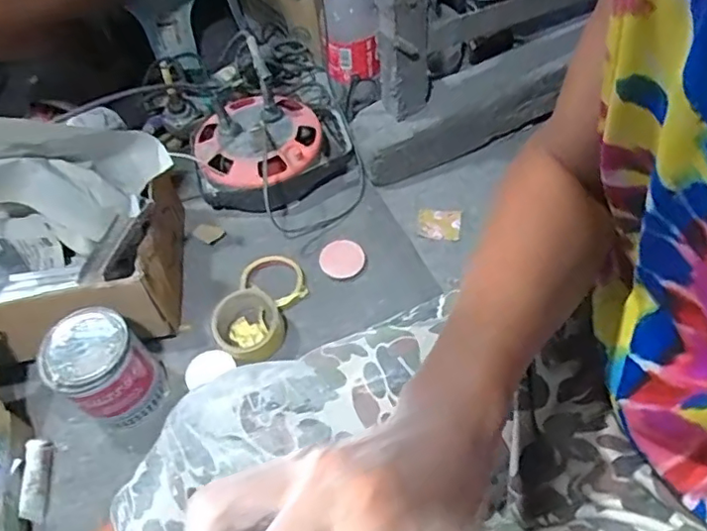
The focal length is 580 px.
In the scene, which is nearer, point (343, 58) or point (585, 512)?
point (585, 512)

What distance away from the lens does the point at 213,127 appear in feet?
3.062

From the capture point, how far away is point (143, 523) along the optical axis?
46.4 cm

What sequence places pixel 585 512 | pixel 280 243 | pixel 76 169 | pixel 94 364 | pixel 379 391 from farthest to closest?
pixel 280 243 > pixel 76 169 > pixel 94 364 > pixel 379 391 > pixel 585 512

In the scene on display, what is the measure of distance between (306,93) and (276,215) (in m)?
0.295

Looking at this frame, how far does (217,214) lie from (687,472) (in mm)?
784

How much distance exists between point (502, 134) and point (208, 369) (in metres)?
0.612

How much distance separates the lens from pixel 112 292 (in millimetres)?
721

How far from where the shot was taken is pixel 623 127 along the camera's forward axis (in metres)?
0.311

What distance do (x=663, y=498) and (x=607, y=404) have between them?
0.065 m

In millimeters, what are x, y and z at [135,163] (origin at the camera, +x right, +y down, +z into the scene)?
(-298, -139, 787)

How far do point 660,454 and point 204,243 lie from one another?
0.714 meters

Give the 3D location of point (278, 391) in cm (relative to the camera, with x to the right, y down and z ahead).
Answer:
(-5.8, 9.8, 44.7)

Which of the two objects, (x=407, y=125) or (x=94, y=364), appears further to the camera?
(x=407, y=125)

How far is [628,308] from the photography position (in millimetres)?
388

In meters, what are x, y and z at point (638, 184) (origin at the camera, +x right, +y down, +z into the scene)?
(0.167, -0.047, 0.339)

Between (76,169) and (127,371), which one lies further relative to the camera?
(76,169)

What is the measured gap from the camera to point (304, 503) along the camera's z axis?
0.218 meters

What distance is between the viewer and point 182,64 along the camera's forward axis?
110.8cm

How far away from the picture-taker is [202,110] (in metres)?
0.989

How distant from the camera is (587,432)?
37.1cm

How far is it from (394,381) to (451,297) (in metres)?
0.094

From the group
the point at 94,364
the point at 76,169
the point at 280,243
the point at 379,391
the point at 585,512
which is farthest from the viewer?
the point at 280,243
